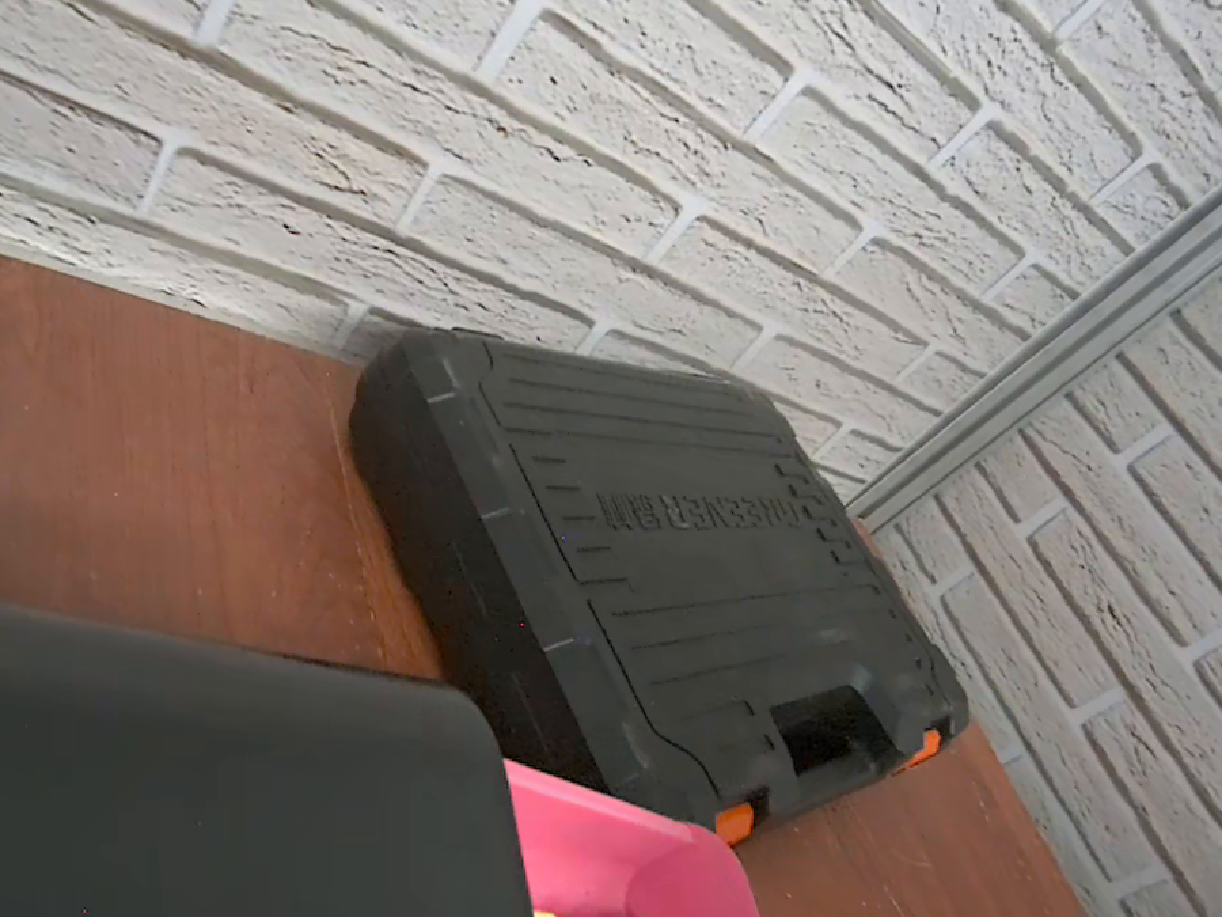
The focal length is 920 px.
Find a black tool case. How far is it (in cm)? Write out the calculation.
Location: (686, 645)
Edges: (494, 339), (789, 814)
Size in the image = sqrt((789 - 494)^2 + (814 - 339)^2) = 559 px
Physical size ≈ 26.7 cm
Depth = focal length * physical size / size in the image = 920 * 26.7 / 559 = 43.9 cm
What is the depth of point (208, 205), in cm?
48.4
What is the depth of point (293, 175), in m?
0.485
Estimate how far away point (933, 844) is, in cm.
62.7
